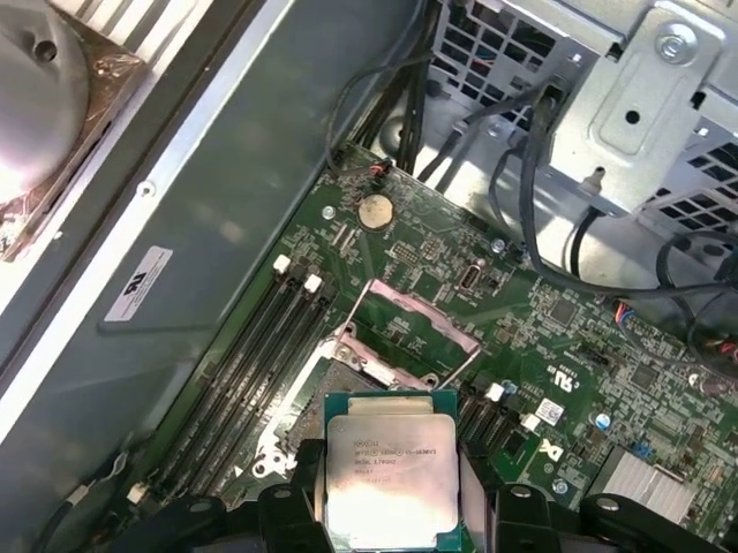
The point at (684, 165) is how far from the point at (617, 166), in inches? A rough figure will do. Return JSON. -> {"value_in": 3}
distance from camera to the point at (60, 103), in inches? A rough figure will do. Return JSON. -> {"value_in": 11}
How far back from the lens is the point at (29, 486), in inches? A rough figure will do. Return JSON. -> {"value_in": 7}
How far from the point at (29, 486) is the point at (141, 35), in inches? A rough figure will do. Return JSON. -> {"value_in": 11}
Looking at this photo, what's the depth of the point at (238, 310), in inches? A rough figure will do. Return JSON. -> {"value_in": 10}
How much distance separates the camera from the point at (684, 165), in inches? A rough figure will do. Return JSON. -> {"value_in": 9}
Can you measure the point at (709, 119) to the point at (60, 103), in inches? A rough figure will do. Return JSON. -> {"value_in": 13}
